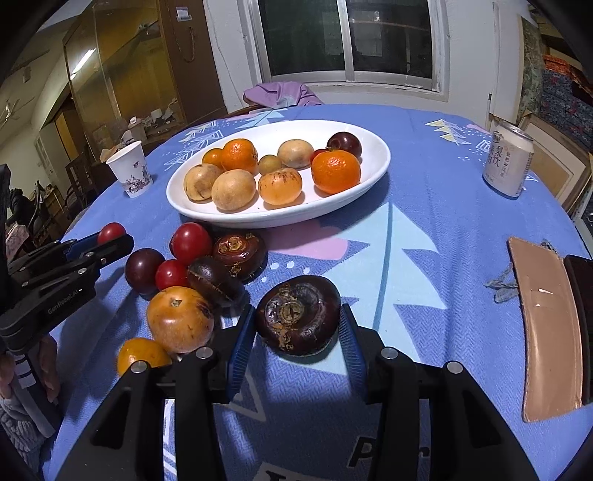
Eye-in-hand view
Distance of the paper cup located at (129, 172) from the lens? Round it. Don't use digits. twenty-eight centimetres
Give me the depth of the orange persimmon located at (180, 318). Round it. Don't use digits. eleven centimetres
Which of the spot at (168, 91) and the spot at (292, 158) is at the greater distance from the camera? the spot at (168, 91)
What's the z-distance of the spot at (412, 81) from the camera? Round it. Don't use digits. ninety-four centimetres
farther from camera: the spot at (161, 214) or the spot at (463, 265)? the spot at (161, 214)
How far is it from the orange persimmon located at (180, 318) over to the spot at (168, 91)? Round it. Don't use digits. one hundred thirty-six centimetres
